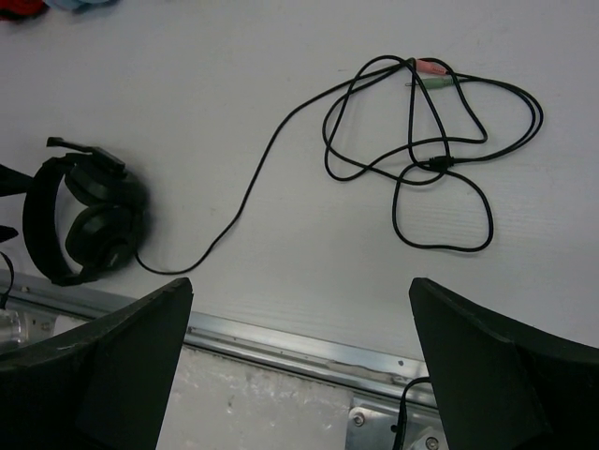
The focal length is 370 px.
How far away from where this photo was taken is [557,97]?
29.9 centimetres

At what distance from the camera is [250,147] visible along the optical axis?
1.346ft

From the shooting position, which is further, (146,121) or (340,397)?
(146,121)

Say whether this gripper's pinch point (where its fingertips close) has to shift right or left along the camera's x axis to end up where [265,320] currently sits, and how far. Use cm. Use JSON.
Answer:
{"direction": "left", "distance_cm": 3.7}

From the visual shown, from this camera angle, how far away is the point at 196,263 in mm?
416

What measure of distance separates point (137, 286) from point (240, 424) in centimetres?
20.6

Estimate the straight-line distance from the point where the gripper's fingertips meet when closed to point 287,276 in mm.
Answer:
224

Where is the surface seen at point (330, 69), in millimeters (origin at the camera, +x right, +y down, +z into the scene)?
(28, -165, 384)

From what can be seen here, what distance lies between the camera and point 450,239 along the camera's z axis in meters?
0.316

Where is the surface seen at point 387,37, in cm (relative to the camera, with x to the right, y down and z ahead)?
(8.4, -19.0, 36.5)

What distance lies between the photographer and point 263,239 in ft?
1.270

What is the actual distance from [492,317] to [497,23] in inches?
12.98

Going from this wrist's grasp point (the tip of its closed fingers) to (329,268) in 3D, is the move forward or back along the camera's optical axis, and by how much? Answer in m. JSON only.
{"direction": "forward", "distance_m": 0.206}

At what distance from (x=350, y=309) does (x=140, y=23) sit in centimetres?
48.4

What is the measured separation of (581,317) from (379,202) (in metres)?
0.180

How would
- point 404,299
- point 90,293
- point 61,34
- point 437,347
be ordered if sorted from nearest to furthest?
point 437,347 < point 404,299 < point 90,293 < point 61,34

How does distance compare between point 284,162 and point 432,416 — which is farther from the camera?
point 284,162

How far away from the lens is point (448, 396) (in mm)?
112

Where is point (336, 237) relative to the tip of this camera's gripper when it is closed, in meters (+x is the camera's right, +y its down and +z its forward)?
(0.033, -0.014, 0.208)

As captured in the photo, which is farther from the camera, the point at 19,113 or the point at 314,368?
the point at 19,113

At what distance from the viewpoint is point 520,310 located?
0.947 feet

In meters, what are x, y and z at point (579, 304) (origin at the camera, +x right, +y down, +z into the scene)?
(0.208, 0.058, 0.274)

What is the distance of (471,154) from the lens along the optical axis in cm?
31.9

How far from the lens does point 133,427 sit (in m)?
0.099

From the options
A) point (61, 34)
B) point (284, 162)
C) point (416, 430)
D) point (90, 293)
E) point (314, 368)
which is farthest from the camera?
point (61, 34)

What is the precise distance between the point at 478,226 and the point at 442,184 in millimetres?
48

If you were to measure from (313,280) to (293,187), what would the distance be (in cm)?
9.7
